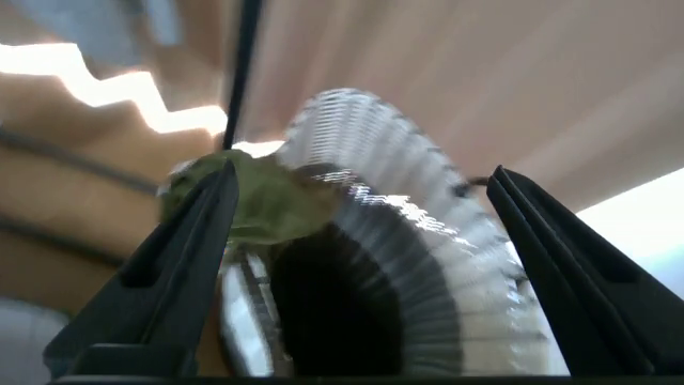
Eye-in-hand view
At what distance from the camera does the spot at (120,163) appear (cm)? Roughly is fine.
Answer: 69 centimetres
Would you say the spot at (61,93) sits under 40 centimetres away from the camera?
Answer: nope
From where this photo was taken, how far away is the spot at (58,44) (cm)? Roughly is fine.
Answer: 70 centimetres
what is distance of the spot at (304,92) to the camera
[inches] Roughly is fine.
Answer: 27 inches
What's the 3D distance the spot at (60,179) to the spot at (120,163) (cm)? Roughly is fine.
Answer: 10 centimetres
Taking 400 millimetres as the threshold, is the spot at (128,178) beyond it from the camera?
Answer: yep
